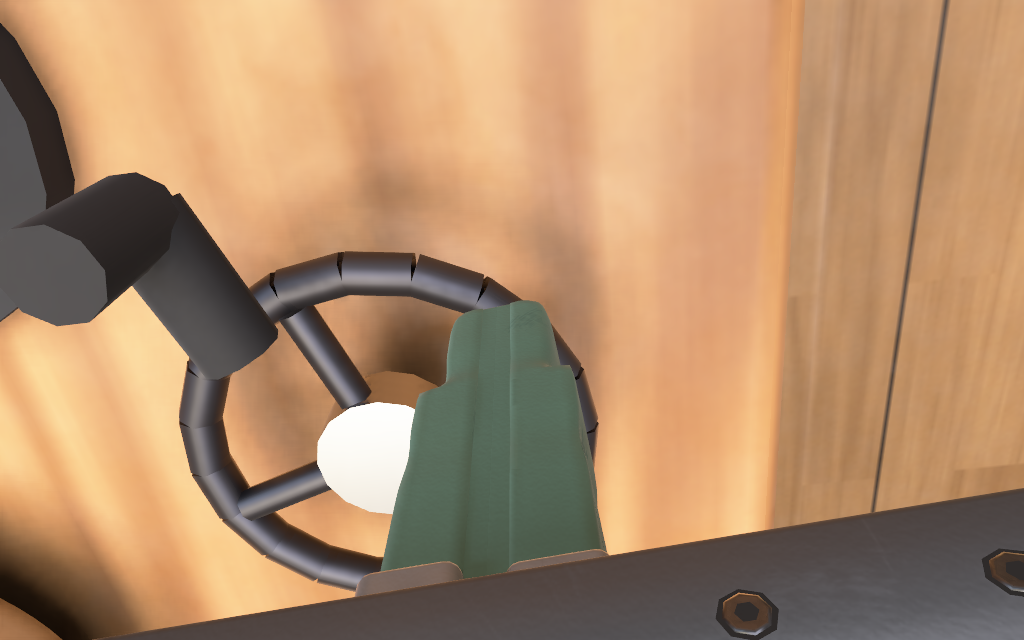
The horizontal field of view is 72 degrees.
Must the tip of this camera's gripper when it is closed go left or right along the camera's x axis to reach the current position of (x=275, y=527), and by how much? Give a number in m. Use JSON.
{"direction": "left", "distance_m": 0.073}

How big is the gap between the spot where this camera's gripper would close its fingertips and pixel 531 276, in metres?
0.07

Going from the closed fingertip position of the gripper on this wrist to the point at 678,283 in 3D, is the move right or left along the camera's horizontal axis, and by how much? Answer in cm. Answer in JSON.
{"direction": "right", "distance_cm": 5.3}

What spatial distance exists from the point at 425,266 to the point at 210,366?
5.6 centimetres

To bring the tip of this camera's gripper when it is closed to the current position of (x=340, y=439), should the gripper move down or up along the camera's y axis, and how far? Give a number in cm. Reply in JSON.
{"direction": "down", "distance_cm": 2.8}

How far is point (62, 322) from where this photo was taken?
0.12m

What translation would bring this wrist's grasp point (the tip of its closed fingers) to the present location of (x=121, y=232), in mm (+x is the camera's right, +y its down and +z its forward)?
(-65, -20, -34)

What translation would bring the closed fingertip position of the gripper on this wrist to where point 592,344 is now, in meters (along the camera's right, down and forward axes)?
(0.027, 0.002, 0.075)

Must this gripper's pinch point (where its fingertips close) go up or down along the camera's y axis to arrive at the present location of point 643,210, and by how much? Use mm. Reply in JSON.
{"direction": "up", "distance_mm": 38}

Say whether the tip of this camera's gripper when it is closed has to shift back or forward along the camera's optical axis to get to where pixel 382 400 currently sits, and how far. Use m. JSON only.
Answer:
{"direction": "forward", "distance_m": 0.038}

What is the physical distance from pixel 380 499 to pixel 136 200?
0.11 metres

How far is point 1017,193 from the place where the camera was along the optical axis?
3.209ft

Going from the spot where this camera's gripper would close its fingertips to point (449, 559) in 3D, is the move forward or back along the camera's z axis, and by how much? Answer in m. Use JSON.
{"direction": "back", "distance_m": 0.068}

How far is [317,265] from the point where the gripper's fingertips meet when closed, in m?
0.06

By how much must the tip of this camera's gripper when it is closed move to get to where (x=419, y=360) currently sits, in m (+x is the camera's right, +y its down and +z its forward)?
(-0.029, 0.008, 0.077)

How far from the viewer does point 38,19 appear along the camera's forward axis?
18.2 cm

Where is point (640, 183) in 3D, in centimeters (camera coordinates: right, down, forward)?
(3.7, -4.0, 20.3)

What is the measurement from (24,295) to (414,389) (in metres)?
0.10

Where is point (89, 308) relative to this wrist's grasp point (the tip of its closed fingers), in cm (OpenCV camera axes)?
(-6.8, -0.7, -3.8)

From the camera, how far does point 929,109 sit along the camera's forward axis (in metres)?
0.93
